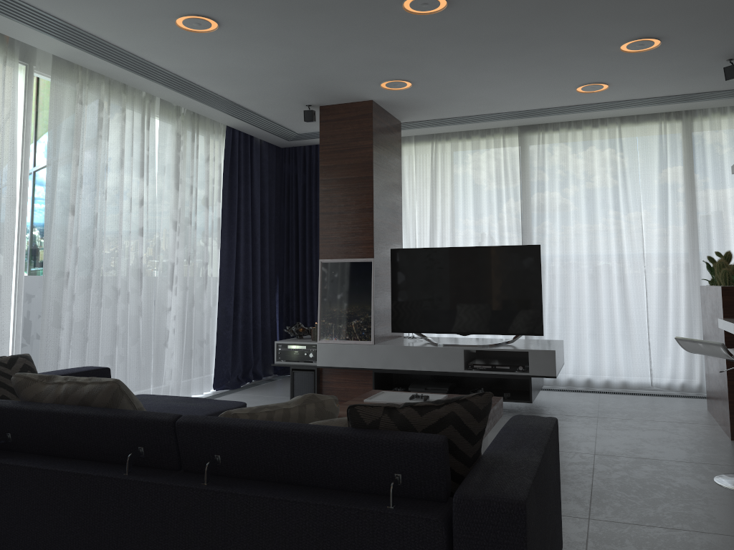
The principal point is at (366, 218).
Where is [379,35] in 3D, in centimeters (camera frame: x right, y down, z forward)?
(8, -115, 398)

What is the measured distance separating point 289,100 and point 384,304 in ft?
6.31

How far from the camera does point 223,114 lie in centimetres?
582

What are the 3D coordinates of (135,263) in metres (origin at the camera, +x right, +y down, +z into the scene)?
(-1.83, 0.36, 5.00)

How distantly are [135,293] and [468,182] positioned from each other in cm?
344

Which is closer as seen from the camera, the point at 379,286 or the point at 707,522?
the point at 707,522

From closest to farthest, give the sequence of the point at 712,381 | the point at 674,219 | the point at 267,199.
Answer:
the point at 712,381, the point at 674,219, the point at 267,199

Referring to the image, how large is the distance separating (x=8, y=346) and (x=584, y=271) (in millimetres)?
4831

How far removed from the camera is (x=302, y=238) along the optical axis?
7.05 metres

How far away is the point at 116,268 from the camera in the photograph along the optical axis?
4774 mm

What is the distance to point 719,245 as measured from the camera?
5662 millimetres

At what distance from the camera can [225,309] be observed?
612 cm

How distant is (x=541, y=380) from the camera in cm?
529

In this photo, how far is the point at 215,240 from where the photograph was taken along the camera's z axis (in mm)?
6063

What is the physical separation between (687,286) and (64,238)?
5.19m

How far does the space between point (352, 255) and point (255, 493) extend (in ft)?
12.0

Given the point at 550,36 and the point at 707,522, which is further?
the point at 550,36

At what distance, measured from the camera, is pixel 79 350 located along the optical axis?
4.44 metres

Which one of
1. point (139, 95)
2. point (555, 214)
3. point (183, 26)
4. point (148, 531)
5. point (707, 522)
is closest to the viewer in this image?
point (148, 531)

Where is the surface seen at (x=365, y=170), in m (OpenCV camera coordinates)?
(-0.02, -0.41, 5.34)

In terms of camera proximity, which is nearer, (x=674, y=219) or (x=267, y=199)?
(x=674, y=219)

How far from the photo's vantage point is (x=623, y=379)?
5.85 meters

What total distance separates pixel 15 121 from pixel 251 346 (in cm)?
324
